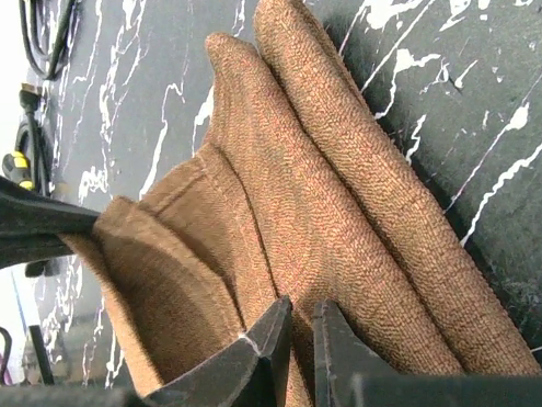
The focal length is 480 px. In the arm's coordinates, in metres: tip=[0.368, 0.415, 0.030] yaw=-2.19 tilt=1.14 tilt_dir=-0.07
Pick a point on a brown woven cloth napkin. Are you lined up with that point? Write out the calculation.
Brown woven cloth napkin: pixel (296, 214)
Where the gripper would land, going straight down: (301, 308)
Gap right in the image ≈ 0.001 m
Gap up in the image ≈ 0.029 m
Image right, in the arm's axes = (cos(yaw), sin(yaw)) = (cos(-2.19), sin(-2.19)) = (-0.580, -0.814)
Image up, in the arm's axes = (-sin(yaw), cos(yaw)) = (0.814, -0.580)
Move = gap right * image right + gap up * image up = 0.001 * (-0.580, -0.814) + 0.029 * (0.814, -0.580) = (0.023, -0.018) m
Target = tip + move = (0.368, 0.415) + (0.023, -0.018) = (0.391, 0.397) m
Distance to move = sqrt(0.023^2 + (-0.018)^2) = 0.029 m
Lined up (within 0.02 m)? 0.029 >= 0.02, so no
